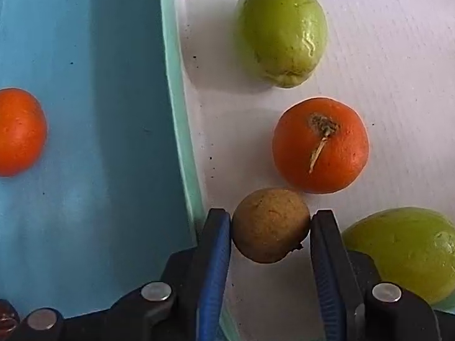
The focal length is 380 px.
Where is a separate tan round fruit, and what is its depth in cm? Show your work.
Position in the image: (271, 221)
Edge pixels: (270, 188), (270, 263)
Size in the image = 263 - 188 = 75 px
Physical size ≈ 2.5 cm
Depth = focal length · physical size / size in the image = 380 · 2.5 / 75 = 12.7 cm
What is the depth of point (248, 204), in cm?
12.1
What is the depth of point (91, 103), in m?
0.16
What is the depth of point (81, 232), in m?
0.14
